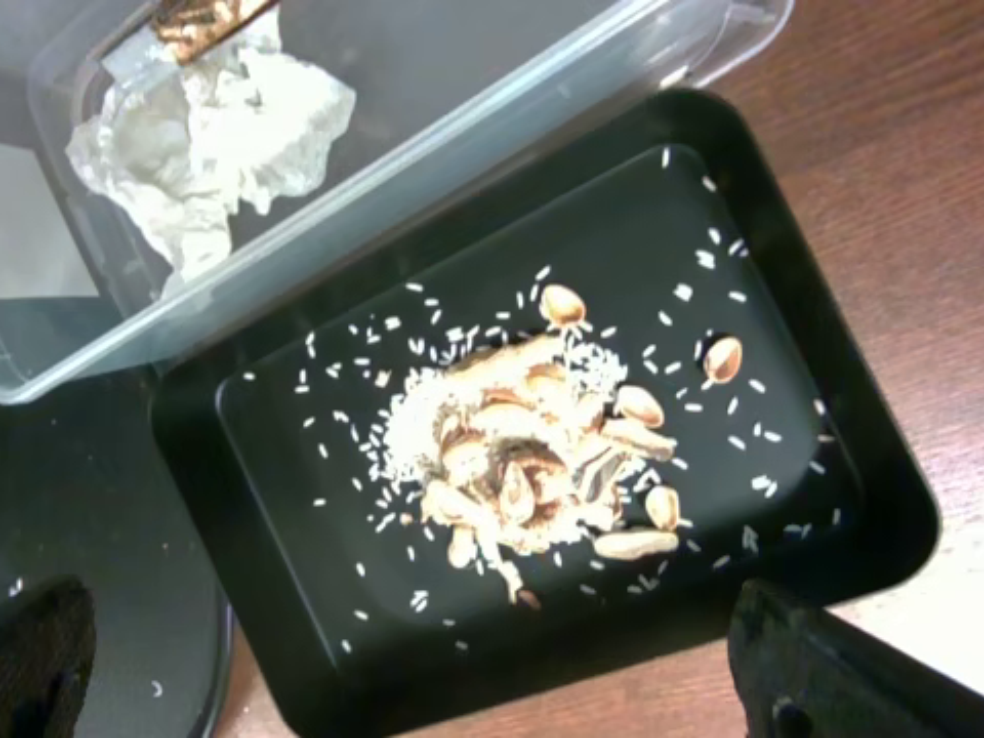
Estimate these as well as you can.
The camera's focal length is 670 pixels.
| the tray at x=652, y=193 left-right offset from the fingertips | 10 cm to the right |
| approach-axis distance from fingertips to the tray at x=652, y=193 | 20 cm |
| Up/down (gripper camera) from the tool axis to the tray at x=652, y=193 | up |
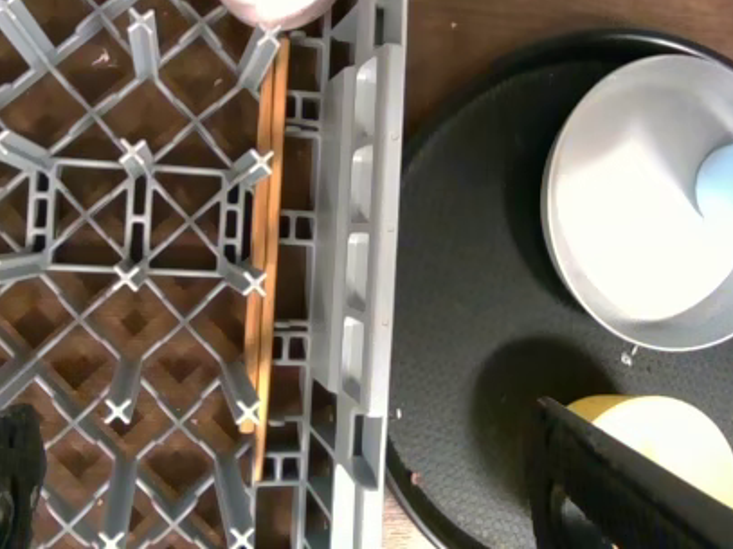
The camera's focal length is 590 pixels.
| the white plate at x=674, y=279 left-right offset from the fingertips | 26 cm to the right |
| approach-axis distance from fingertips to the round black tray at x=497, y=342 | 23 cm |
